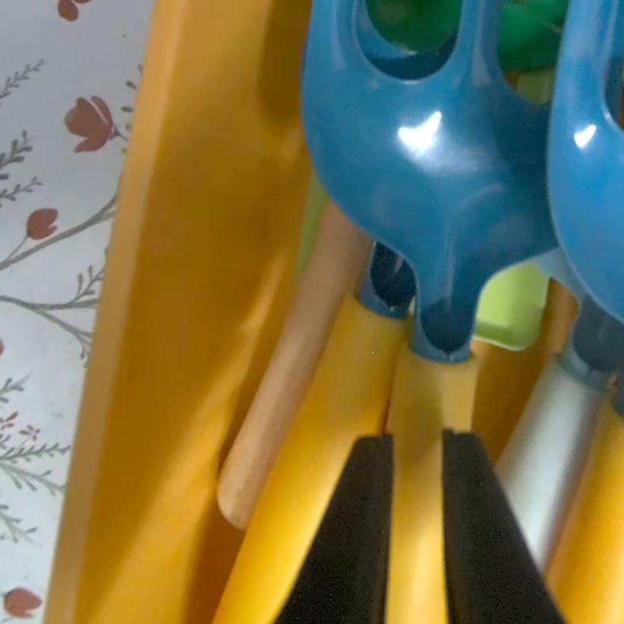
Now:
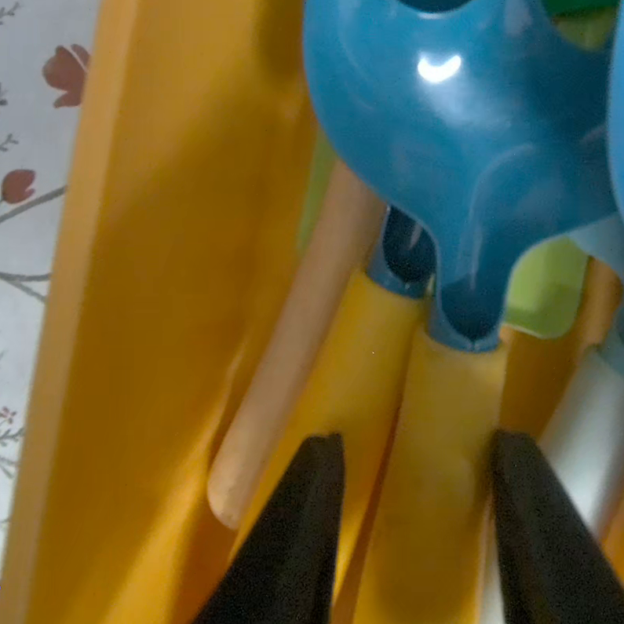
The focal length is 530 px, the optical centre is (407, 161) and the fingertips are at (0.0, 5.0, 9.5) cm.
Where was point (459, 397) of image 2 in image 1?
[437, 402]
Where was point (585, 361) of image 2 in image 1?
[548, 368]
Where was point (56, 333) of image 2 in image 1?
[106, 350]
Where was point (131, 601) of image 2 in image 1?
[152, 598]
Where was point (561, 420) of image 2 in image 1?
[528, 419]
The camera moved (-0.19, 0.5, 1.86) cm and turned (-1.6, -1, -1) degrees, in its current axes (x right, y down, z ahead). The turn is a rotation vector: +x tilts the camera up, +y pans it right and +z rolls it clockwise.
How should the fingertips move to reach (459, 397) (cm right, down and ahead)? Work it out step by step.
Match in image 1: (437, 402)
Lens distortion: small
Corrected for the turn = (437, 402) rotated by (1.6, 1, 1) degrees = (442, 385)
Disparity in x = 442 − 459 = -17 px
Pixels from centre = 442 − 407 = 35 px
Depth = (focal length × move right − pixels from centre × move ahead) / disparity = (530 × (-0.19) − 35 × 1.86) / (-17) = (-100.7 − 65.1) / (-17) = -165.8 / (-17) = 9.8 cm
Right of the camera ≈ 1.0 cm
Down from the camera ≈ 4.1 cm
Offset = (right, down, depth) − fingertips = (1.0, 4.1, 9.8) − (0.0, 5.0, 9.5) = (1.0, -0.9, 0.3) cm
Between the fingers? maybe
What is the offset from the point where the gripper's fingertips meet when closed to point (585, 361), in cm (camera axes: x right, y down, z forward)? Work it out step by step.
Match in image 1: (548, 368)
Lens distortion: small
Corrected for the turn = (548, 368) rotated by (1.6, 1, 1) degrees = (553, 355)
Disparity in x = 553 − 585 = -32 px
Pixels from centre = 553 − 407 = 146 px
Depth = (focal length × move right − pixels from centre × move ahead) / disparity = (530 × (-0.19) − 146 × 1.86) / (-32) = (-100.7 − 271.56) / (-32) = -372.26 / (-32) = 11.6 cm
Right of the camera ≈ 3.9 cm
Down from the camera ≈ 4.1 cm
Offset = (right, down, depth) − fingertips = (3.9, 4.1, 11.6) − (0.0, 5.0, 9.5) = (3.9, -0.9, 2.1) cm
Between the fingers? no
